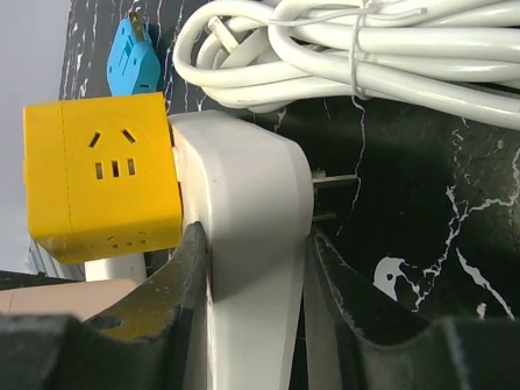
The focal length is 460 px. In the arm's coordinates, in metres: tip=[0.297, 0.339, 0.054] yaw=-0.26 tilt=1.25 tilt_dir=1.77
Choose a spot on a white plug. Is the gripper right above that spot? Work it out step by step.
White plug: at (243, 175)
Spot straight below the gripper: (353, 239)
Gap right in the picture ≈ 0.015 m (measured parallel to the ground, though from here the point appears left of the landing spot)
Gap up in the picture ≈ 0.017 m
Picture right, in the arm's axes = (cos(yaw), sin(yaw)) = (cos(-0.26), sin(-0.26)) = (0.966, -0.257)
Picture up, in the arm's axes = (-sin(yaw), cos(yaw)) = (0.257, 0.966)
Move = gap right × picture right + gap up × picture up = 0.015 × (0.966, -0.257) + 0.017 × (0.257, 0.966) = (0.019, 0.013) m
Target = tip + move = (0.297, 0.339) + (0.019, 0.013) = (0.316, 0.352) m
Distance to move = √(0.019² + 0.013²) = 0.023 m
Lined up (within 0.02 m)? 0.023 ≥ 0.02, so no
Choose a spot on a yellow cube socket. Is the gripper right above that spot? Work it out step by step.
Yellow cube socket: at (98, 168)
Spot straight below the gripper: (353, 239)
Gap right in the picture ≈ -0.068 m
Gap up in the picture ≈ 0.031 m
Picture right, in the arm's axes = (cos(yaw), sin(yaw)) = (cos(-0.26), sin(-0.26)) = (0.966, -0.257)
Picture up, in the arm's axes = (-sin(yaw), cos(yaw)) = (0.257, 0.966)
Move = gap right × picture right + gap up × picture up = -0.068 × (0.966, -0.257) + 0.031 × (0.257, 0.966) = (-0.058, 0.047) m
Target = tip + move = (0.297, 0.339) + (-0.058, 0.047) = (0.239, 0.386) m
Distance to move = √((-0.058)² + 0.047²) = 0.075 m
Lined up (within 0.02 m)? 0.075 ≥ 0.02, so no
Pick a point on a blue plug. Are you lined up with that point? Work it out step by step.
Blue plug: at (132, 61)
Spot straight below the gripper: (353, 239)
Gap right in the picture ≈ -0.186 m
Gap up in the picture ≈ 0.131 m
Picture right, in the arm's axes = (cos(yaw), sin(yaw)) = (cos(-0.26), sin(-0.26)) = (0.966, -0.257)
Picture up, in the arm's axes = (-sin(yaw), cos(yaw)) = (0.257, 0.966)
Move = gap right × picture right + gap up × picture up = -0.186 × (0.966, -0.257) + 0.131 × (0.257, 0.966) = (-0.146, 0.174) m
Target = tip + move = (0.297, 0.339) + (-0.146, 0.174) = (0.151, 0.513) m
Distance to move = √((-0.146)² + 0.174²) = 0.227 m
Lined up (within 0.02 m)? 0.227 ≥ 0.02, so no
